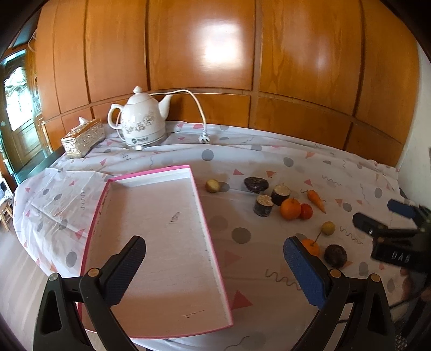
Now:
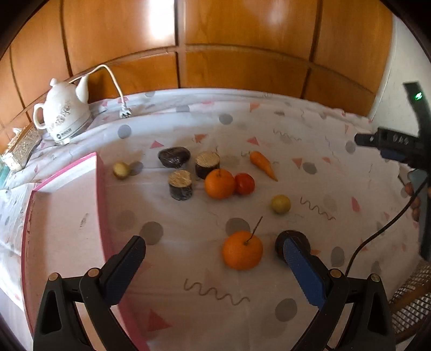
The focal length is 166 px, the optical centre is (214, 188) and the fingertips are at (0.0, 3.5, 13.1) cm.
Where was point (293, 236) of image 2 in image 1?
[338, 248]
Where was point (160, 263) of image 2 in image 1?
[247, 257]
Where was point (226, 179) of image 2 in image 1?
[296, 206]
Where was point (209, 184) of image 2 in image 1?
[285, 207]
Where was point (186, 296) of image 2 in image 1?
[266, 281]
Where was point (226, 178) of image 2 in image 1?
[296, 204]
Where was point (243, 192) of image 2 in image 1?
[304, 217]
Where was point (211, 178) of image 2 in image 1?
[287, 203]
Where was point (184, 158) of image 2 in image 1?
[265, 186]
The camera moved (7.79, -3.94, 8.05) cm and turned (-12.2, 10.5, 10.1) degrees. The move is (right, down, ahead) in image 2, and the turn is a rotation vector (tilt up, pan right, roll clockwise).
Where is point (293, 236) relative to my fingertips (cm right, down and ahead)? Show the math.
Match in image 1: (338, 248)
Lens distortion: too large to triangulate
Depth ≈ 16.6 cm
Right of the camera ≈ 9.0 cm
Down from the camera ≈ 5.4 cm
From the fingertips = (right, down, depth) − fingertips = (9.0, 5.4, 16.6) − (0.0, 3.5, 13.1) = (9.0, 1.9, 3.5) cm
Would closing now pinch that exact spot? no
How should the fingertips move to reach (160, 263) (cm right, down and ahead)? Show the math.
Match in image 1: (247, 257)
Lens distortion: too large to triangulate
Depth ≈ 16.2 cm
Right of the camera ≈ -5.9 cm
Down from the camera ≈ 8.3 cm
From the fingertips = (right, down, depth) − fingertips = (-5.9, 8.3, 16.2) − (0.0, 3.5, 13.1) = (-5.9, 4.8, 3.1) cm
Would closing now pinch that exact spot? no
